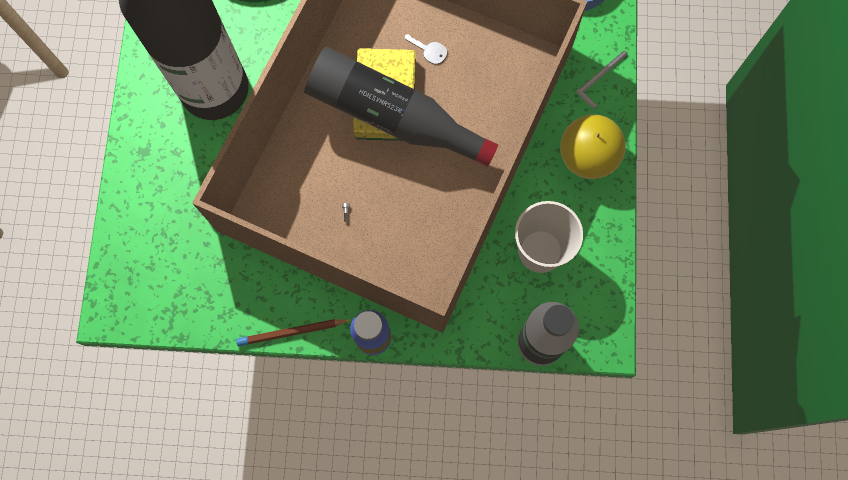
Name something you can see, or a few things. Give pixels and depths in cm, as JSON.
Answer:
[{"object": "key", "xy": [430, 50], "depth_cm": 117.7}, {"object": "bottle", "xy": [548, 333], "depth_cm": 94.8}]

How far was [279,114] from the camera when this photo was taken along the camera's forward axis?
3.768ft

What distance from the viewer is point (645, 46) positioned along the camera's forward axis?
2051 mm

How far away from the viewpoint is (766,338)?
168.6 cm

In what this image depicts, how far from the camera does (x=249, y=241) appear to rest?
1088mm

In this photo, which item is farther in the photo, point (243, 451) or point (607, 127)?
point (243, 451)

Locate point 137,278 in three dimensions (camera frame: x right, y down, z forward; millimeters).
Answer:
(-342, 46, 1114)

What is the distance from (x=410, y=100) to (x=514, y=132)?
15.4 cm

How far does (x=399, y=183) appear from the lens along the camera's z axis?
3.731 feet

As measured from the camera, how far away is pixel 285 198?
1.134m

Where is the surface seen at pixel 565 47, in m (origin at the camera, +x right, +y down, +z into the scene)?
(0.160, -0.217, 1.052)

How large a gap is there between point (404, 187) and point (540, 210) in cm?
17.6

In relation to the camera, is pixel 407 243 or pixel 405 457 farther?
pixel 405 457

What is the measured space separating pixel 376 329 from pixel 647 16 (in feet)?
4.381

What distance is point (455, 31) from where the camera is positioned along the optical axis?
118.6cm

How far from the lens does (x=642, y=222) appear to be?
1.953 meters

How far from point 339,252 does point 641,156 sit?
1057 millimetres

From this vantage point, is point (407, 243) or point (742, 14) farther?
point (742, 14)
